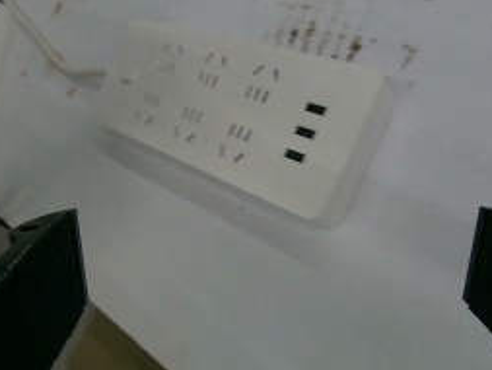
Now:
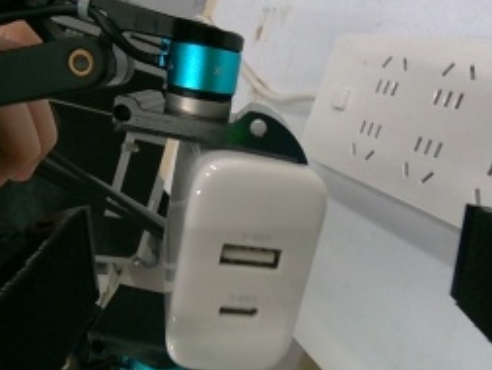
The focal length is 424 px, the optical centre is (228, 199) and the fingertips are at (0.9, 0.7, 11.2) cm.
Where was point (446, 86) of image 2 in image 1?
[207, 70]
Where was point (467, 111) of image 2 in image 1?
[219, 90]
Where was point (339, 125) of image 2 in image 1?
[126, 95]
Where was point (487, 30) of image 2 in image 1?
[237, 34]
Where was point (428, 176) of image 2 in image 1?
[191, 136]
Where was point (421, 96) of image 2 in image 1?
[189, 76]
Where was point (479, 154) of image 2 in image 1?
[224, 120]
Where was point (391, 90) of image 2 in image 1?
[169, 70]
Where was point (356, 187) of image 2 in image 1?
[136, 149]
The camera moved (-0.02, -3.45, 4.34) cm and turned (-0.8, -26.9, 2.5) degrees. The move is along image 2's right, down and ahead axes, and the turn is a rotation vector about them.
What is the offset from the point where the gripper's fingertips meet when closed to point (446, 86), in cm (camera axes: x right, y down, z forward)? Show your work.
Same point in image 1: (207, 70)
Lens distortion: small
Without the rotation = (207, 70) rotated by (0.8, 26.9, -2.5) degrees = (411, 48)
Disparity in y = 48 - 86 = -38 px
Pixels from centre = 48 - 199 = -151 px
Depth = (focal length * move down - pixels from centre * move ahead) / disparity = (424 * (-3.45) - (-151) * 4.34) / (-38) = (-1462.8 - (-655.34)) / (-38) = -807.46 / (-38) = 21.2 cm
Right of the camera = (x - centre x) * depth / focal length = (446 - 228) * 21.2 / 424 = 10.9 cm
Down from the camera = (y - centre y) * depth / focal length = (86 - 199) * 21.2 / 424 = -5.6 cm
Offset = (right, down, depth) - fingertips = (10.9, -5.6, 21.2) - (0.9, 0.7, 11.2) = (10.0, -6.3, 10.0) cm
Is that point where the fingertips would close? no
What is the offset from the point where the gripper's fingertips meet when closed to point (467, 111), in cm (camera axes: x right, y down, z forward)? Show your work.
Same point in image 1: (219, 90)
Lens distortion: small
Without the rotation = (219, 90) rotated by (0.8, 26.9, -2.5) degrees = (426, 67)
Disparity in y = 67 - 111 = -44 px
Pixels from centre = 67 - 199 = -132 px
Depth = (focal length * move down - pixels from centre * move ahead) / disparity = (424 * (-3.45) - (-132) * 4.34) / (-44) = (-1462.8 - (-572.88)) / (-44) = -889.92 / (-44) = 20.2 cm
Right of the camera = (x - centre x) * depth / focal length = (467 - 228) * 20.2 / 424 = 11.4 cm
Down from the camera = (y - centre y) * depth / focal length = (111 - 199) * 20.2 / 424 = -4.2 cm
Offset = (right, down, depth) - fingertips = (11.4, -4.2, 20.2) - (0.9, 0.7, 11.2) = (10.5, -4.9, 9.0) cm
Is that point where the fingertips would close? no
